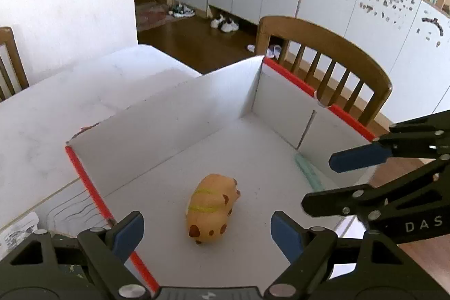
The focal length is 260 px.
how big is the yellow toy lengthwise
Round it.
around 3 inches
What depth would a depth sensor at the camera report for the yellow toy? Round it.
around 10 inches
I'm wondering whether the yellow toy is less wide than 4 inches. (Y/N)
Y
